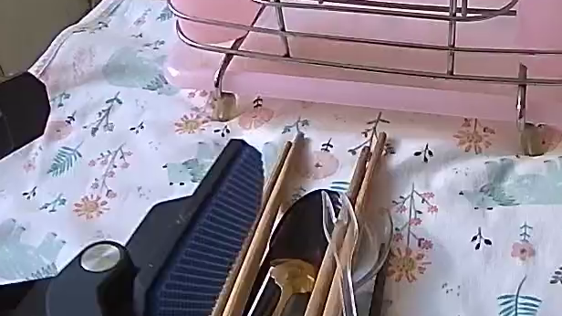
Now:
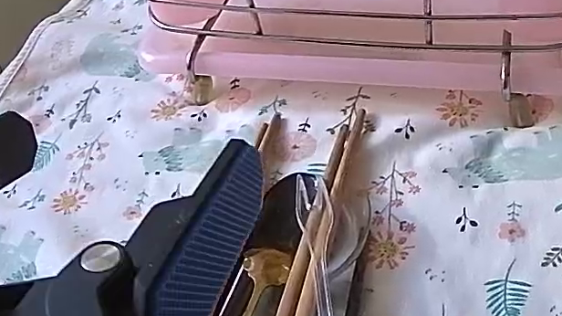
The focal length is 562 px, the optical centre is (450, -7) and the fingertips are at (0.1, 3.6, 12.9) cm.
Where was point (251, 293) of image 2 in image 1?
[277, 301]
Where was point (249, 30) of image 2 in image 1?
[276, 52]
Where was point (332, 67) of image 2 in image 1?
[355, 91]
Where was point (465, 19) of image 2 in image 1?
[485, 52]
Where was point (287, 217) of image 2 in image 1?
[312, 231]
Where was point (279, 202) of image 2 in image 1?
[303, 216]
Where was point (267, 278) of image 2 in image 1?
[293, 287]
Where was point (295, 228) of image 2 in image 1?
[320, 240]
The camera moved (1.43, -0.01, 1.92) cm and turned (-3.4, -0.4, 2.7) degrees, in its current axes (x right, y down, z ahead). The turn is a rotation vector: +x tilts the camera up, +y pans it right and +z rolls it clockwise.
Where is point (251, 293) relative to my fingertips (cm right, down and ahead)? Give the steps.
Match in image 1: (277, 301)
Lens distortion: too large to triangulate
Depth by eye: about 19.1 cm
Right of the camera: about -8.0 cm
Down from the camera: about 12.0 cm
Offset = (right, down, depth) - fingertips = (-8.0, 12.0, 19.1) - (0.1, 3.6, 12.9) = (-8.1, 8.4, 6.2) cm
Would closing now pinch that exact spot? no
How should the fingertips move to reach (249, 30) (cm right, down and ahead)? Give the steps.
Match in image 1: (276, 52)
Lens distortion: too large to triangulate
Depth by eye: about 30.0 cm
Right of the camera: about -11.3 cm
Down from the camera: about 2.1 cm
Offset = (right, down, depth) - fingertips = (-11.3, 2.1, 30.0) - (0.1, 3.6, 12.9) = (-11.4, -1.5, 17.1) cm
Would closing now pinch that exact spot? no
